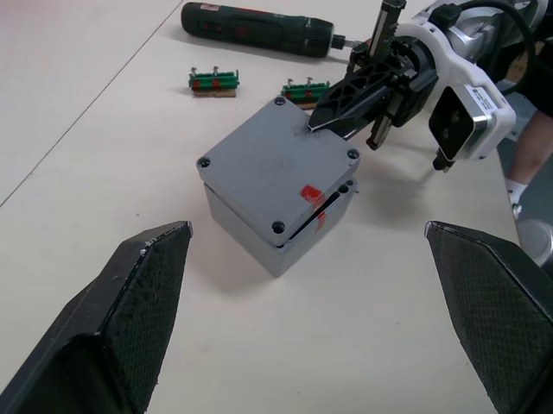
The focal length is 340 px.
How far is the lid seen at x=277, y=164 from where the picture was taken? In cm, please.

roughly 20.4 cm

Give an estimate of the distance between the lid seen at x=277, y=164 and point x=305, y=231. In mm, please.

roughly 44 mm

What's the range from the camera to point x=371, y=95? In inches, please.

roughly 8.7 in

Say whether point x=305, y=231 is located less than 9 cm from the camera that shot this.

no

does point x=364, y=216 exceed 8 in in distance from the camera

yes

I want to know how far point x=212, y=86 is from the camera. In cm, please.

roughly 33.6 cm

